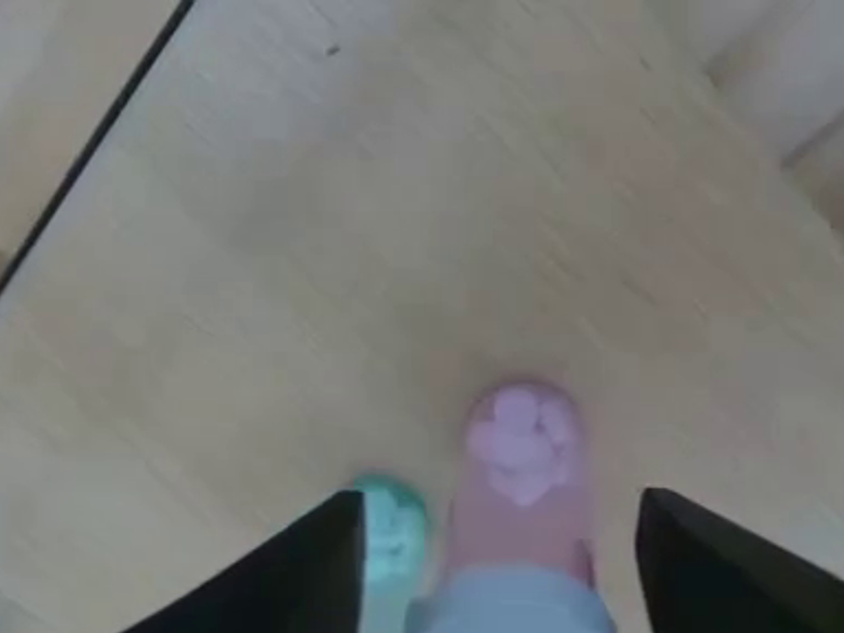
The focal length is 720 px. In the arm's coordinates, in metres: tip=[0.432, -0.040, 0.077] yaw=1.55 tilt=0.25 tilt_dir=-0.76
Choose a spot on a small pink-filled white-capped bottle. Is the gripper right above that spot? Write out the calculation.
Small pink-filled white-capped bottle: at (515, 576)
Going straight down, the gripper lands at: (502, 519)
Error right in the picture ≈ 0.003 m
Error up in the picture ≈ 0.010 m, ignoring height (the point only appears below the landing spot because of the viewpoint)
Picture right, in the arm's axes = (cos(yaw), sin(yaw)) = (cos(1.55), sin(1.55)) = (0.021, 1.000)
Picture up, in the arm's axes = (-sin(yaw), cos(yaw)) = (-1.000, 0.021)
Move = error right × picture right + error up × picture up = 0.003 × (0.021, 1.000) + 0.010 × (-1.000, 0.021) = (-0.010, 0.003) m
Target = tip + move = (0.432, -0.040) + (-0.010, 0.003) = (0.422, -0.037) m
Distance to move = √((-0.010)² + 0.003²) = 0.010 m
Lined up (within 0.02 m)? 0.010 < 0.02, so yes
